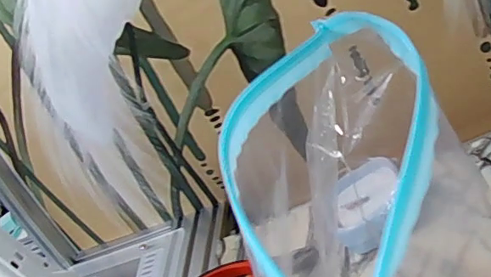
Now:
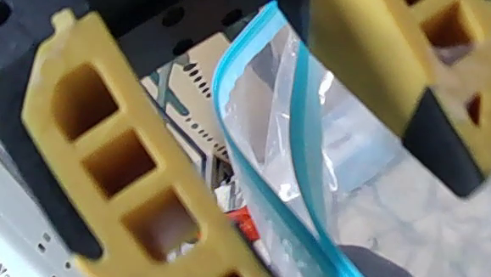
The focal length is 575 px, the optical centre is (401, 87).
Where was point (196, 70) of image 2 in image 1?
[217, 115]
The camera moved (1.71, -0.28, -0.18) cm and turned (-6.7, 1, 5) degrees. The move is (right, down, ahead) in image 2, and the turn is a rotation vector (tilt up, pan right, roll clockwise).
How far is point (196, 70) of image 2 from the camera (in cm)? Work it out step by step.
Match in image 1: (217, 115)
Lens distortion: too large to triangulate
Depth by eye ≈ 67.0 cm
